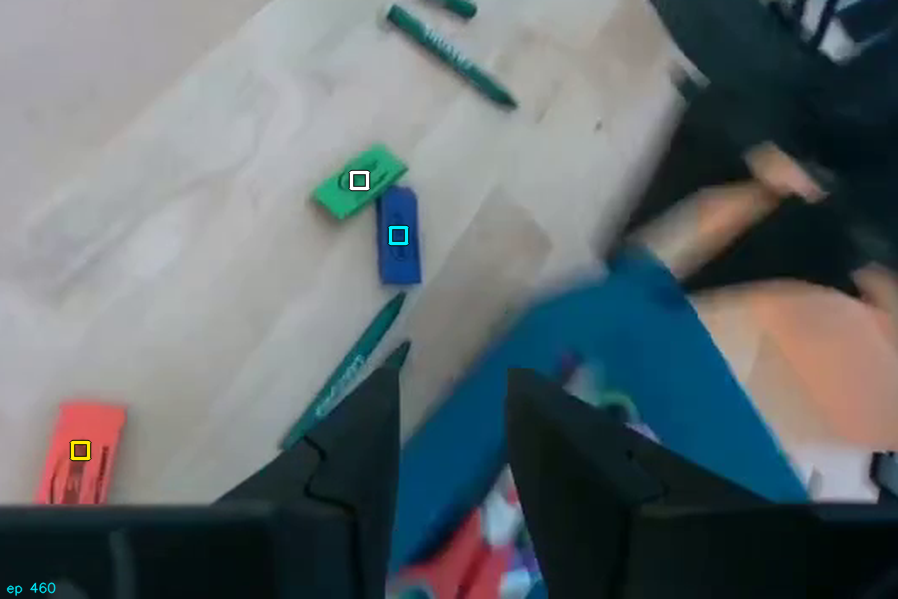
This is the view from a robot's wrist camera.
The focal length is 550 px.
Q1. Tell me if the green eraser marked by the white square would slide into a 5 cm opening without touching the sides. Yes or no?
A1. Yes.

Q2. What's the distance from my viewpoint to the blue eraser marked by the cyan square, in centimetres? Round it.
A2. It's roughly 26 cm from the lens.

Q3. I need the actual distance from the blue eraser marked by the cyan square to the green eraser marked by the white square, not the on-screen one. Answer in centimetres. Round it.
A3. About 3 cm.

